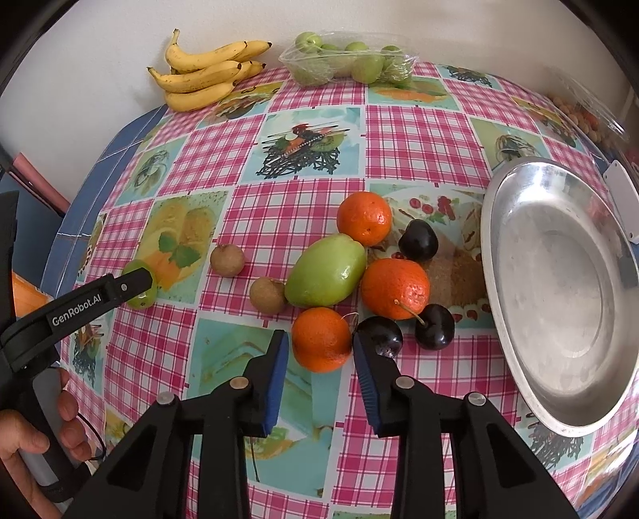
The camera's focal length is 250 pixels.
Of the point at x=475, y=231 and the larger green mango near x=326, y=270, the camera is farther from the point at x=475, y=231.
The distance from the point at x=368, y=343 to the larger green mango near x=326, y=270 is 5.0 centimetres.
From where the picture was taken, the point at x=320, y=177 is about 20.4 centimetres away.
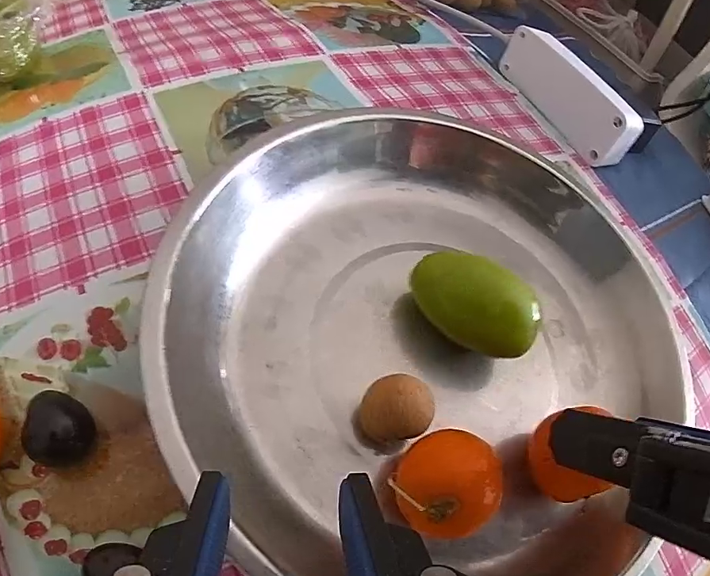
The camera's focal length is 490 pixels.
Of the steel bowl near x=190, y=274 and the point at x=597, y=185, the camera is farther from the point at x=597, y=185.
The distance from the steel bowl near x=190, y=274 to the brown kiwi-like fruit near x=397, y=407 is 8.8 centimetres.
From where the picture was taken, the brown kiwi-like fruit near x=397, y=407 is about 16.4 centimetres away.
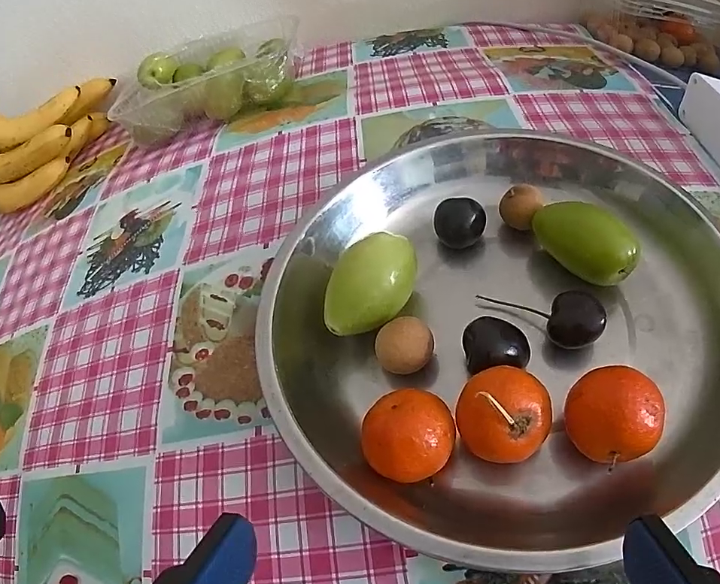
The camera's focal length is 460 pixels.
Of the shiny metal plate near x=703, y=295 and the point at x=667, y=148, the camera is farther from the point at x=667, y=148.
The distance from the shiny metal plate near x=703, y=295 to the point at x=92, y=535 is 34.4 centimetres.
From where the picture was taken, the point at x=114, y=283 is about 30.6 centimetres away.
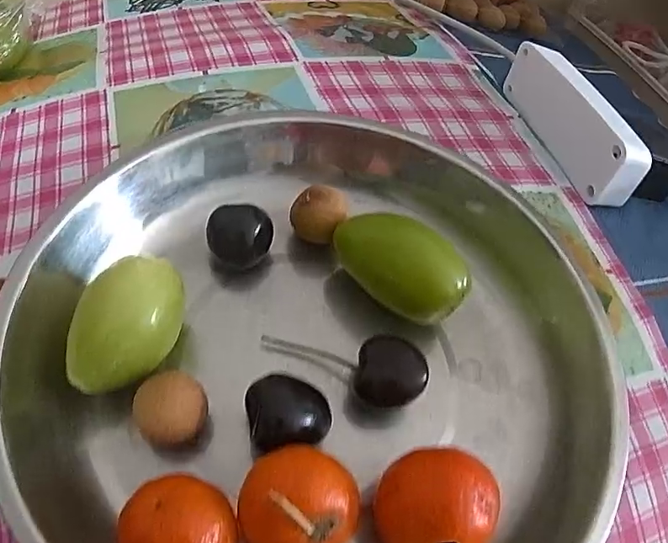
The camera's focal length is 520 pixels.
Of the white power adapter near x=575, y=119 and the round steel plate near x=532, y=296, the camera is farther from the white power adapter.
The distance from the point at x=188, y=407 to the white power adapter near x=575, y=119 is 28.0 centimetres.
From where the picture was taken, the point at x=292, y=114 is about 23.7 centimetres away.
